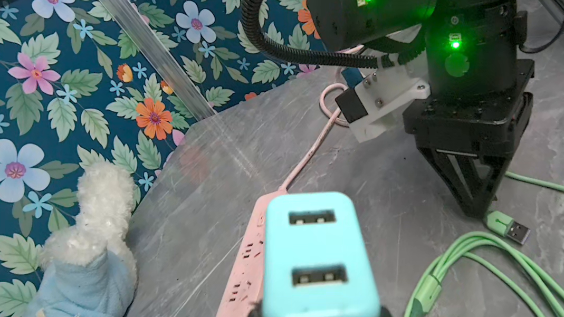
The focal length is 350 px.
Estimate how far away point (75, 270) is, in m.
0.35
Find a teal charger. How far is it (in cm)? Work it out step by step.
Pixel: (319, 293)
Edge pixels: (262, 316), (380, 310)
Size in pixels = sqrt((380 - 262)^2 + (316 - 310)^2) = 118 px
True size: about 2.6 cm
Distance = focal length * true size / size in pixels = 350 * 2.6 / 118 = 7.7 cm
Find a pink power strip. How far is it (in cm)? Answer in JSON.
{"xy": [242, 293], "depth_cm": 33.2}
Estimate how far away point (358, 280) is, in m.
0.08
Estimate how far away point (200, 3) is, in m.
0.70
